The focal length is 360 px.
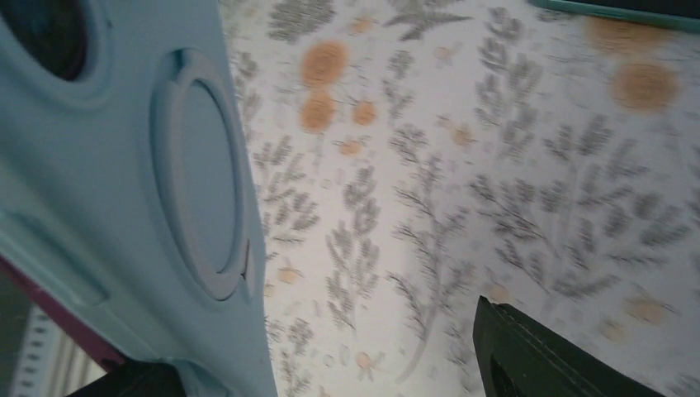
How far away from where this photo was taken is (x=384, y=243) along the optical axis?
0.745 feet

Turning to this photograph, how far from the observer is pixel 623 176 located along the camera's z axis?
0.615 ft

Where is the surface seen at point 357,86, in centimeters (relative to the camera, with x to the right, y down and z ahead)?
(0.5, -8.4, 26.0)

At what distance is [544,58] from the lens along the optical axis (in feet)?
0.708

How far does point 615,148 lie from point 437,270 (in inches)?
4.64

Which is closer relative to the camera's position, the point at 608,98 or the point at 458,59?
the point at 608,98

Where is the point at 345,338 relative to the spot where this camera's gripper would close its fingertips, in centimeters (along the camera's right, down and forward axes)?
(-0.6, 5.2, 12.7)

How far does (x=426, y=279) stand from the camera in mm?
213

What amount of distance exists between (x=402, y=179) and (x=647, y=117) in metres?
0.137

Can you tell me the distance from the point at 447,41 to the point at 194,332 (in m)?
0.238

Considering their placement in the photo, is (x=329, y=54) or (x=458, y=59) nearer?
(x=458, y=59)

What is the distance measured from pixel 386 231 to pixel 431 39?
0.137 metres

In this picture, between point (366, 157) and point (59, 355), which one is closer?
point (366, 157)

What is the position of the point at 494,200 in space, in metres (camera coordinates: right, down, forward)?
(0.084, -0.001, 0.209)

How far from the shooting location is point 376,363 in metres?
0.213

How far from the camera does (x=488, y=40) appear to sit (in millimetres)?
231

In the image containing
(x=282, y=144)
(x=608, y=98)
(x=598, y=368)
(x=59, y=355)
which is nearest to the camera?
(x=598, y=368)

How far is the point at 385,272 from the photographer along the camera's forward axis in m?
0.222

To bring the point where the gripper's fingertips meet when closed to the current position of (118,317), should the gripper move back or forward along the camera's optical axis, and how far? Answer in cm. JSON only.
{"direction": "back", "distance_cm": 3.8}

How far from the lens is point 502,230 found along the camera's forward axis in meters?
0.203

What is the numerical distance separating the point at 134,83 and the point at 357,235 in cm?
18.3

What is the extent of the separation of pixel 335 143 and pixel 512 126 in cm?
11.7

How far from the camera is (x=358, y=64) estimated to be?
0.864ft

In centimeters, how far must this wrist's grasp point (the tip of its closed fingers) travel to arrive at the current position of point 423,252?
12.8

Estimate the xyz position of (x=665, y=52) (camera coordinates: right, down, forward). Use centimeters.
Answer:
(17.2, -8.2, 19.3)

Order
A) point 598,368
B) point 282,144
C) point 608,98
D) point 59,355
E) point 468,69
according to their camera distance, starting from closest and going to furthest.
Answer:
point 598,368, point 608,98, point 468,69, point 282,144, point 59,355

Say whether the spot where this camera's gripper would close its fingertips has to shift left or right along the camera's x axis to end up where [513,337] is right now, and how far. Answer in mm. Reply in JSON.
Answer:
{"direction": "right", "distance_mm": 35}
